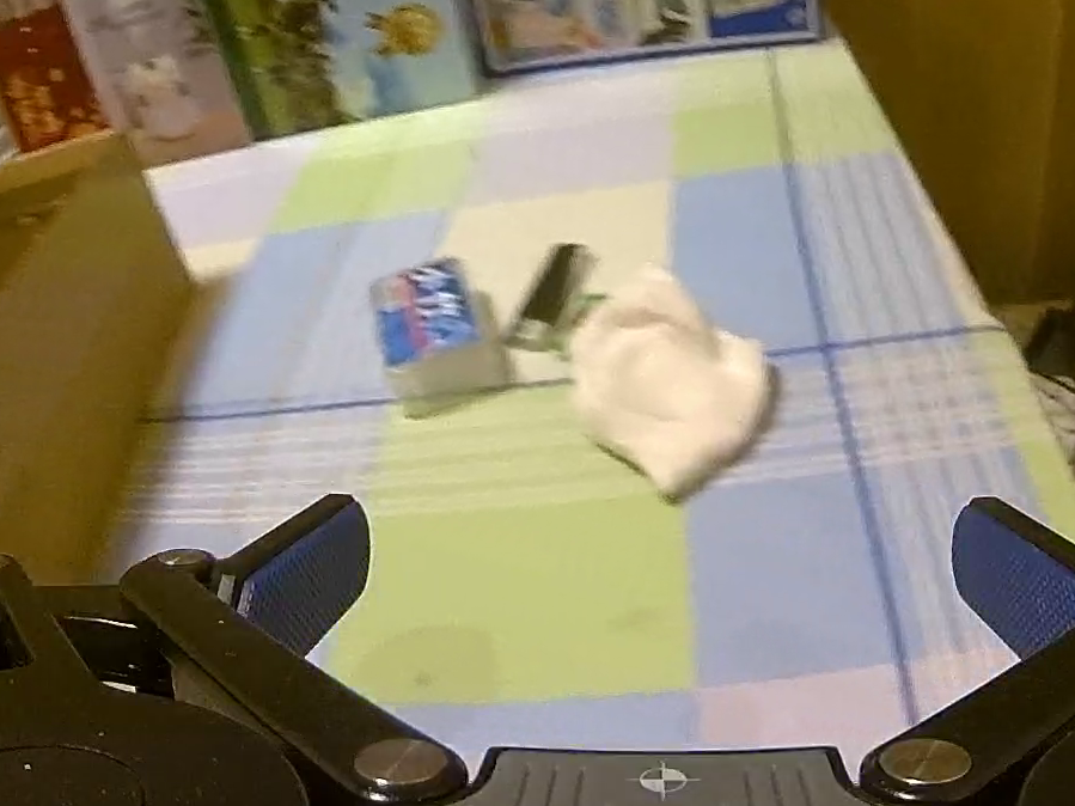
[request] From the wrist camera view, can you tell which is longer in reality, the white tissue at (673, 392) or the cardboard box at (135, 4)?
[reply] the cardboard box
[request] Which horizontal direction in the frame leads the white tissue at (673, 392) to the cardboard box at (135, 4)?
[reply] left
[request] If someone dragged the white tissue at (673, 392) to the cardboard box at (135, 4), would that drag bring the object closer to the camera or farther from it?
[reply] farther
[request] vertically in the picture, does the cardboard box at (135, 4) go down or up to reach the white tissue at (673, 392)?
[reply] down
